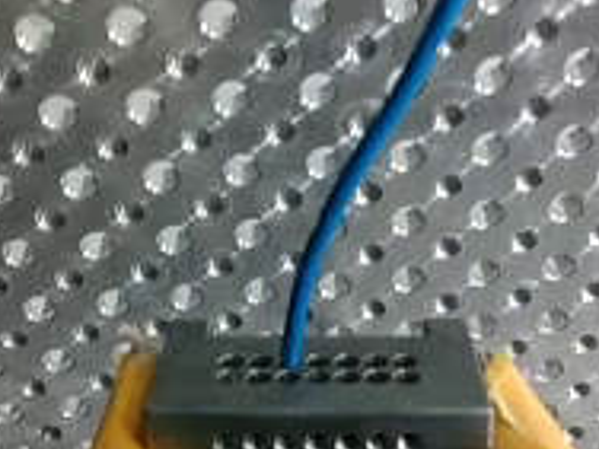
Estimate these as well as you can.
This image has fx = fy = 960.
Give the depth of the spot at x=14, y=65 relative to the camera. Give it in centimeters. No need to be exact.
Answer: about 22 cm
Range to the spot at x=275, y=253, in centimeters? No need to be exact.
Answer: about 25 cm
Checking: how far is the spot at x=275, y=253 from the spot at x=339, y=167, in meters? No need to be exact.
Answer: about 0.03 m
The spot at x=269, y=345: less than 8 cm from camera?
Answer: no
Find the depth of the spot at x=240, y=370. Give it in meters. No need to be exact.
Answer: about 0.12 m
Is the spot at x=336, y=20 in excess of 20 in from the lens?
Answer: no
